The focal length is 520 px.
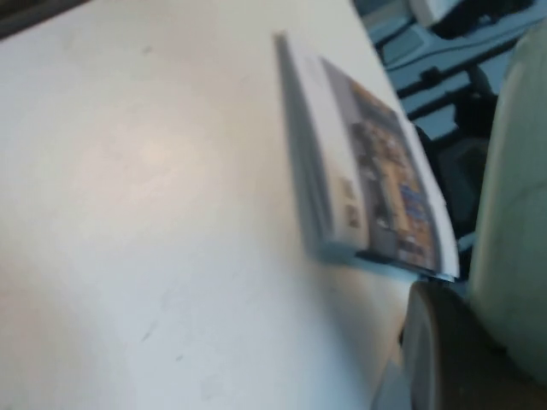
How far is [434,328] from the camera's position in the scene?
0.310ft

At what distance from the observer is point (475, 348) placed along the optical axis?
87 mm

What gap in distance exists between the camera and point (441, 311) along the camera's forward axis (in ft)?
0.331

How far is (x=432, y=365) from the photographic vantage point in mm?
85

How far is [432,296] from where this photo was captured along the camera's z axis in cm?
10.8

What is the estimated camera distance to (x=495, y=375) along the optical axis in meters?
0.080

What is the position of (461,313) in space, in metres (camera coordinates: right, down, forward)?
(0.036, 0.020, 0.101)

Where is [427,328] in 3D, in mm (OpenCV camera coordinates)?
(28, 22, 97)

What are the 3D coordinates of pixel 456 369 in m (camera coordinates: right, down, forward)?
(0.028, 0.025, 0.081)

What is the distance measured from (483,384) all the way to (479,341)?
0.049 ft

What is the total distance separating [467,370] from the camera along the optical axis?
0.081m

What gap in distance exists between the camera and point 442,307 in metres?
0.103

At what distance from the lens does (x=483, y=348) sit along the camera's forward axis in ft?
0.288
